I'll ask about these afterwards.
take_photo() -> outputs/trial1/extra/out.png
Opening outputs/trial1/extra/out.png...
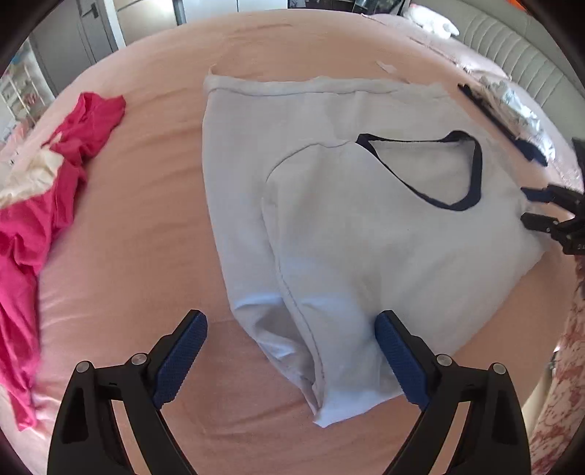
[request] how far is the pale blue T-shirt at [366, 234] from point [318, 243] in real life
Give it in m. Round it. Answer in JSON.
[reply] {"value_m": 0.03}
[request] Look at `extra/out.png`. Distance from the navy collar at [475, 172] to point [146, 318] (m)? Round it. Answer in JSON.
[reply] {"value_m": 0.31}
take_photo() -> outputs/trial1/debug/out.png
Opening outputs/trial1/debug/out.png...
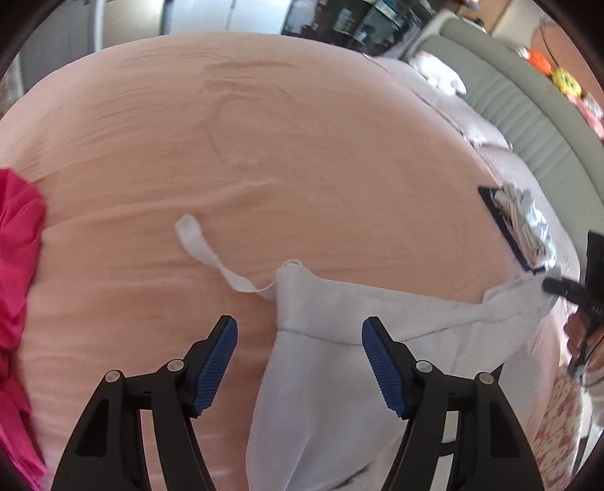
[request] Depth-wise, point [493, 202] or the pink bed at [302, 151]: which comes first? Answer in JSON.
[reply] {"value": "pink bed at [302, 151]"}
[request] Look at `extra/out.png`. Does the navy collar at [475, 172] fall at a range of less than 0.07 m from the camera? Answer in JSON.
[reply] {"value": false}
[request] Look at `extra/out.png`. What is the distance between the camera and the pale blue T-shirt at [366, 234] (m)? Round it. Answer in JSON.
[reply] {"value_m": 0.12}
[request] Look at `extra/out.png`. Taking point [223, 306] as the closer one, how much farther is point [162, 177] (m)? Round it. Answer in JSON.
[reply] {"value_m": 0.04}
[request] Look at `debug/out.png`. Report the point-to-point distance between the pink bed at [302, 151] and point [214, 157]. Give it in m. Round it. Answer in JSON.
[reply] {"value_m": 0.09}
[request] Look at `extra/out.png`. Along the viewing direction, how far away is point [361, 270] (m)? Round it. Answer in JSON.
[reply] {"value_m": 0.12}
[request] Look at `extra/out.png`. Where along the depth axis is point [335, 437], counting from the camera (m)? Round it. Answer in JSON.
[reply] {"value_m": 0.09}
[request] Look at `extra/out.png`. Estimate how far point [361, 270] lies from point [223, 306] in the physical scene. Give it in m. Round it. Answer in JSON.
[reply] {"value_m": 0.08}
